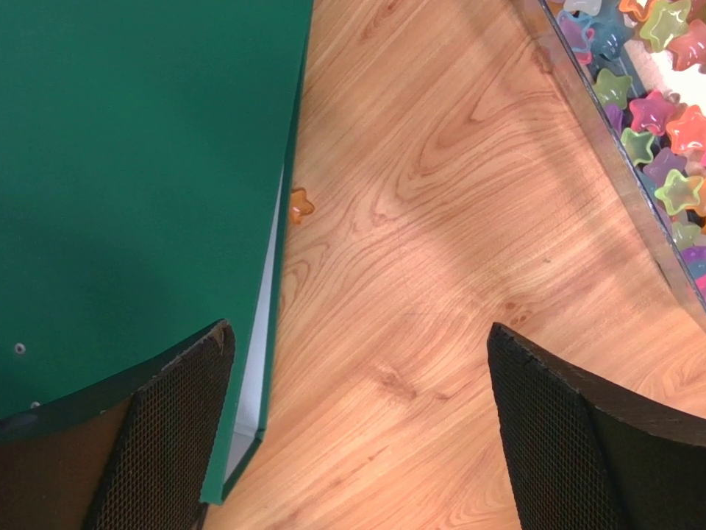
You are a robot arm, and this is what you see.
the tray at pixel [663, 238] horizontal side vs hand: right
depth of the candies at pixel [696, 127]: 22.1 centimetres
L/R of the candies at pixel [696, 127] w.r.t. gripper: right
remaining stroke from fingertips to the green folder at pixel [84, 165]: 11.9 centimetres
